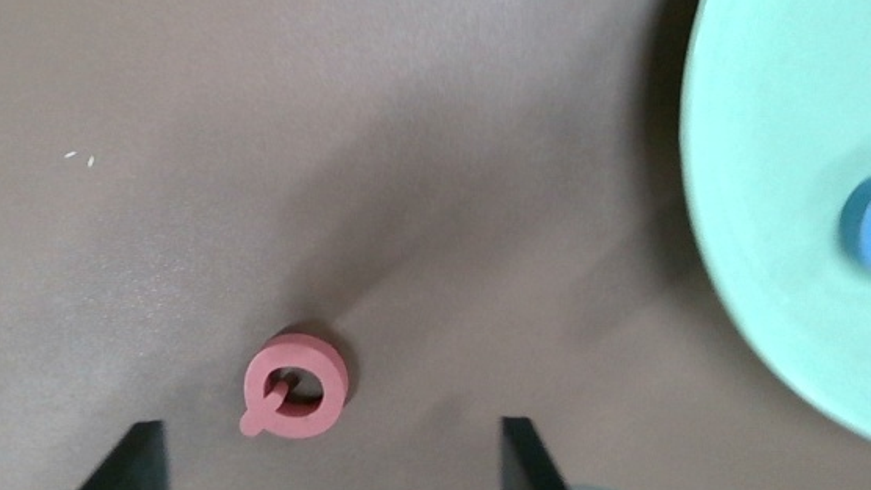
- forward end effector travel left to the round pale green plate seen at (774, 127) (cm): 1.0
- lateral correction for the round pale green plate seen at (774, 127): right
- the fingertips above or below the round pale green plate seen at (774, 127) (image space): below
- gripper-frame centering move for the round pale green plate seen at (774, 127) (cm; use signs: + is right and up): 12.1, 8.2
